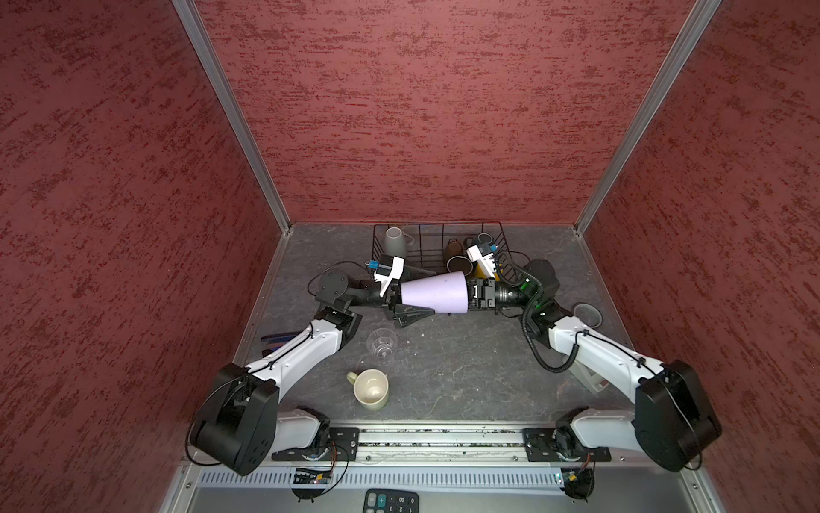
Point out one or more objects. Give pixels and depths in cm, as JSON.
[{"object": "olive green glass cup", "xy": [453, 247], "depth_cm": 104.0}, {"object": "clear glass cup", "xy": [383, 340], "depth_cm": 88.0}, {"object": "aluminium rail frame", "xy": [475, 455], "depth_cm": 74.1}]
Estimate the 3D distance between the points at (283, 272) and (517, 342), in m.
0.824
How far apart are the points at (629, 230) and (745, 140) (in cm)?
39.2
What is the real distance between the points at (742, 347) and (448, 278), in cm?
63.5
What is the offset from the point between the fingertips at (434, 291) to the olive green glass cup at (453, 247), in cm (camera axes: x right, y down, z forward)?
8.4, -10.2, 39.6
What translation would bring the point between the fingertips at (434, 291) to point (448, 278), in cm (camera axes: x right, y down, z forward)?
2.8, -2.8, -2.0
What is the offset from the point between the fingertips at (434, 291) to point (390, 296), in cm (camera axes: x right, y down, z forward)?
-8.8, 0.7, -2.1
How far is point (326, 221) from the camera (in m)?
1.280
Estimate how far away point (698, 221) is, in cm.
75.7
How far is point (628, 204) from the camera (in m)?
1.006
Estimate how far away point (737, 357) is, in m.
0.660
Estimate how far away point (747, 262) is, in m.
0.640
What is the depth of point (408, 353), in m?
0.906
